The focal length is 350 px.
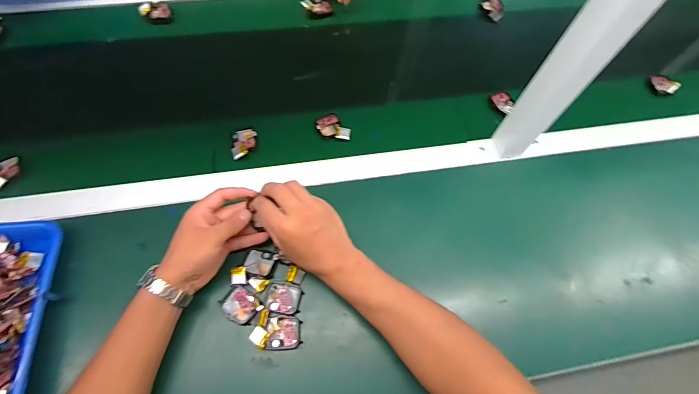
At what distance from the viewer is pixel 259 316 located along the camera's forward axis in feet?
1.41

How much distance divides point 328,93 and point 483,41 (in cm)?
61.3

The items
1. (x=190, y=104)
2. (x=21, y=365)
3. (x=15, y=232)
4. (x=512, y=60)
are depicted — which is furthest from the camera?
(x=190, y=104)

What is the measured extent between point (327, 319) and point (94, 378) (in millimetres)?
247

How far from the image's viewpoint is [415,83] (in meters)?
0.92

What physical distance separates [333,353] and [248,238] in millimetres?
178

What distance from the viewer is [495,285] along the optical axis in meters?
0.58

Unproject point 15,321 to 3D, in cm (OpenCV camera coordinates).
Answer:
(-38.0, 14.1, 39.7)

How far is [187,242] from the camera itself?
0.39 meters

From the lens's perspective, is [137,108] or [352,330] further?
[137,108]

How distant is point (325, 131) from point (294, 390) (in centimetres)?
36.2

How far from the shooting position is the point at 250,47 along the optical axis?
1.04 meters

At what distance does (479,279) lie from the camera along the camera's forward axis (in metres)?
0.58

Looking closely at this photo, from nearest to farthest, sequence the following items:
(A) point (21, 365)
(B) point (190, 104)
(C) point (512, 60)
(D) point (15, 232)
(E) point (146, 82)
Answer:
(A) point (21, 365) → (D) point (15, 232) → (C) point (512, 60) → (E) point (146, 82) → (B) point (190, 104)

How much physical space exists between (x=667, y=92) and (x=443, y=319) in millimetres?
591

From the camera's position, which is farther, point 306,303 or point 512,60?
point 512,60

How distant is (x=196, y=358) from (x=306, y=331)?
0.434 feet

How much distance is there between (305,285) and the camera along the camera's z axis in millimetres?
453

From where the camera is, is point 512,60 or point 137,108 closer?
point 512,60

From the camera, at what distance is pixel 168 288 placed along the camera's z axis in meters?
0.39

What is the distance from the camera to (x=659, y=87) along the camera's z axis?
0.61m

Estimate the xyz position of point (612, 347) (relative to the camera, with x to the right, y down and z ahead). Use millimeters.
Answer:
(365, 208, 485)

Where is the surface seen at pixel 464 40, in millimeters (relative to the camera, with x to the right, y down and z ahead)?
(258, -349, 781)
